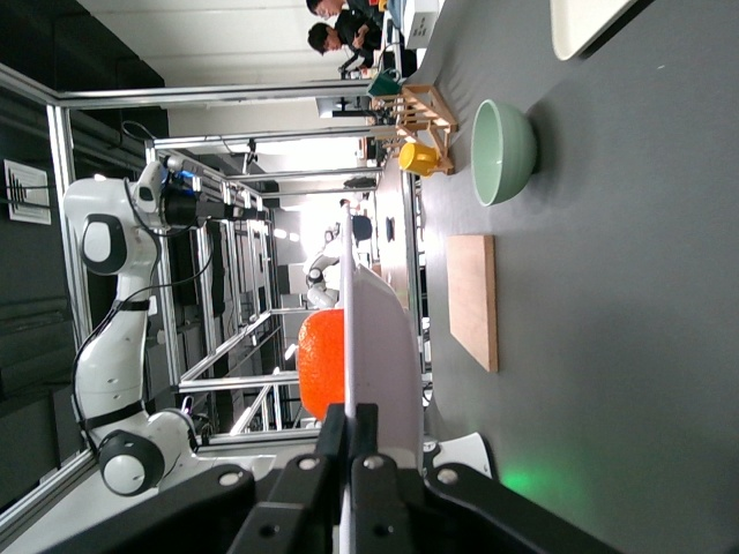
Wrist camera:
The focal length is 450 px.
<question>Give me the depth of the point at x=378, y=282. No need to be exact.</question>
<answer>200 mm</answer>
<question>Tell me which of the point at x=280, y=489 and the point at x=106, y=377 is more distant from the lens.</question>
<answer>the point at x=106, y=377</answer>
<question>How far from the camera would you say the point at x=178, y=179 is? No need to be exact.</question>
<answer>813 mm</answer>
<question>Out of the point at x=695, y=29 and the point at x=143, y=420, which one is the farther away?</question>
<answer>the point at x=143, y=420</answer>
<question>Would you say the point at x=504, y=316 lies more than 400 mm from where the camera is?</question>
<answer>yes</answer>
